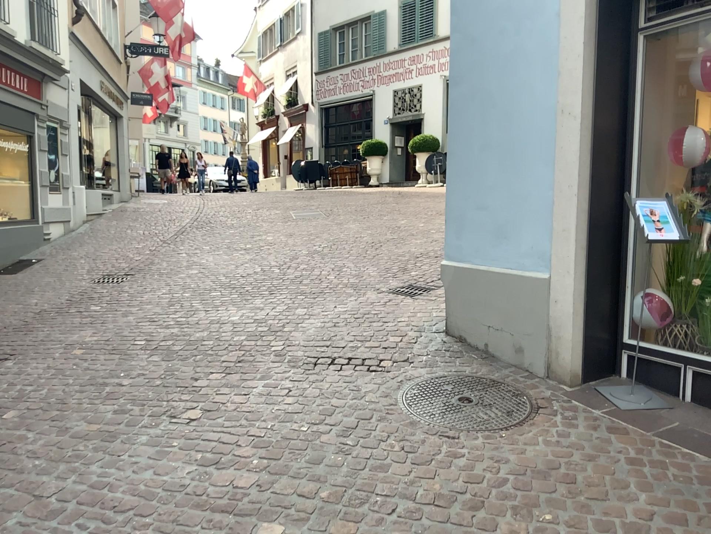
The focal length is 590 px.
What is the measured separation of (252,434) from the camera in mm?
2984

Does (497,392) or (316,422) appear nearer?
(316,422)

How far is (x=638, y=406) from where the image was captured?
3201mm

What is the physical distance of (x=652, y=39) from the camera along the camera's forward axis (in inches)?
139

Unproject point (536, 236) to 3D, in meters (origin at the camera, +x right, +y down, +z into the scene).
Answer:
(1.13, -0.19, 3.57)

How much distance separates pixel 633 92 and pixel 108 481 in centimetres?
348

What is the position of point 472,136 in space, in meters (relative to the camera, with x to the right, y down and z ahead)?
(0.83, -0.89, 4.00)

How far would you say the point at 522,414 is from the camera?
3119 millimetres

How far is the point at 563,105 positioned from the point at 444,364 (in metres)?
1.73

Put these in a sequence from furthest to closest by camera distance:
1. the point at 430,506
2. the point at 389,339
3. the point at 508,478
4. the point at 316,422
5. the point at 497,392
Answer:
the point at 389,339 → the point at 497,392 → the point at 316,422 → the point at 508,478 → the point at 430,506

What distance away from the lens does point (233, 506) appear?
7.72 feet

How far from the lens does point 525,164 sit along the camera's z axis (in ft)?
11.9

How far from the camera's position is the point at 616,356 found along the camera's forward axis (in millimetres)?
3668

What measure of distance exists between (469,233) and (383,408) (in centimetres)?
146

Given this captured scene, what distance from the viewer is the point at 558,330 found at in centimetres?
348

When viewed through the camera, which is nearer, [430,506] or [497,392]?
[430,506]

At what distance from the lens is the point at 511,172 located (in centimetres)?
374

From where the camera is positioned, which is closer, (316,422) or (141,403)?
(316,422)

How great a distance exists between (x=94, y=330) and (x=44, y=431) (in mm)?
1915

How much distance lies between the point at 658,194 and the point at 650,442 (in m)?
1.81

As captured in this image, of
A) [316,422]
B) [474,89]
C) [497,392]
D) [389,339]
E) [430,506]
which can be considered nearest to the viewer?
[430,506]

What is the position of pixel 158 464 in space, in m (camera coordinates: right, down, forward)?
(-0.88, 0.91, 2.71)

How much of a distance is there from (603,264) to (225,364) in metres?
2.50
